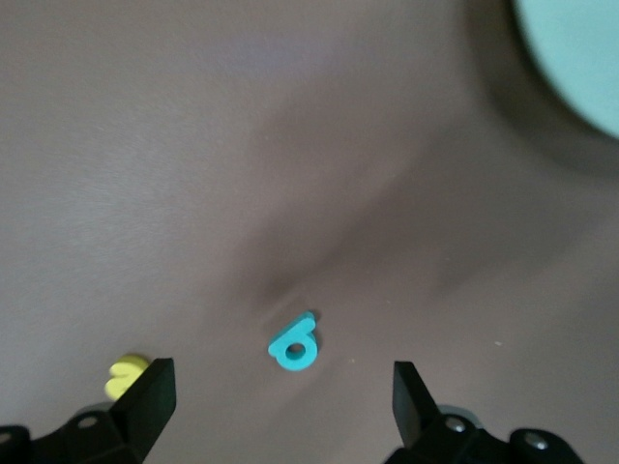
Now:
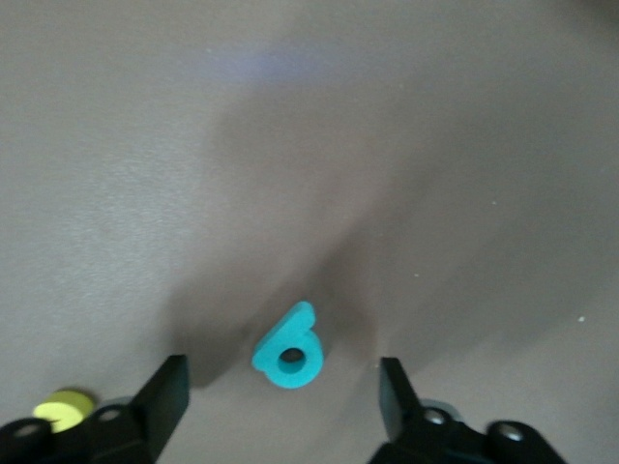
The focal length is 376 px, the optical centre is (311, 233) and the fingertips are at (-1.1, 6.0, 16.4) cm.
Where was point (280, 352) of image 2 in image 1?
[288, 345]
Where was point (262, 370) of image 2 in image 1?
[274, 356]
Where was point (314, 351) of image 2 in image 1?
[312, 346]
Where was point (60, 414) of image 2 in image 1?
[129, 372]
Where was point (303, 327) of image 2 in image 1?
[306, 329]
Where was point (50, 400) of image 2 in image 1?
[121, 361]
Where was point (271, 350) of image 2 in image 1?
[282, 343]
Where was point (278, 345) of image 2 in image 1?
[287, 340]
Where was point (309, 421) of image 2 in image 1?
[302, 395]
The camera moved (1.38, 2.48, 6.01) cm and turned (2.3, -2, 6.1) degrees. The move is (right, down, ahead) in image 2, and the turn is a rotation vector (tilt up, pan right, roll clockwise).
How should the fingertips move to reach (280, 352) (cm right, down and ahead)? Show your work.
Match in image 1: (288, 345)
Lens distortion: small
Without the rotation = (288, 345) rotated by (-2.3, 2, -6.1) degrees = (314, 363)
Parallax in x = 314 - 280 = 34 px
Pixels from centre = 314 - 311 = 3 px
Depth = (focal length * move right - pixels from centre * move ahead) / parallax = (376 * 1.38 - 3 * 6.01) / 34 = (518.88 - 18.03) / 34 = 500.85 / 34 = 14.7 cm
Right of the camera = (x - centre x) * depth / focal length = (280 - 311) * 14.7 / 376 = -1.2 cm
Down from the camera = (y - centre y) * depth / focal length = (352 - 233) * 14.7 / 376 = 4.7 cm
Offset = (right, down, depth) - fingertips = (-1.2, 4.7, 14.7) - (-1.1, 6.0, 16.4) = (-0.1, -1.3, -1.7) cm
Between the fingers? maybe
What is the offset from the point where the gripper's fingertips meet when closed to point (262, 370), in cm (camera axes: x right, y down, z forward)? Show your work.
Match in image 1: (274, 356)
Lens distortion: small
Without the rotation = (274, 356) rotated by (-2.3, 2, -6.1) degrees = (301, 375)
Parallax in x = 301 - 262 = 39 px
Pixels from centre = 301 - 311 = -10 px
Depth = (focal length * move right - pixels from centre * move ahead) / parallax = (376 * 1.38 - (-10) * 6.01) / 39 = (518.88 - (-60.1)) / 39 = 578.98 / 39 = 14.8 cm
Right of the camera = (x - centre x) * depth / focal length = (262 - 311) * 14.8 / 376 = -1.9 cm
Down from the camera = (y - centre y) * depth / focal length = (370 - 233) * 14.8 / 376 = 5.4 cm
Offset = (right, down, depth) - fingertips = (-1.9, 5.4, 14.8) - (-1.1, 6.0, 16.4) = (-0.8, -0.6, -1.6) cm
Between the fingers? yes
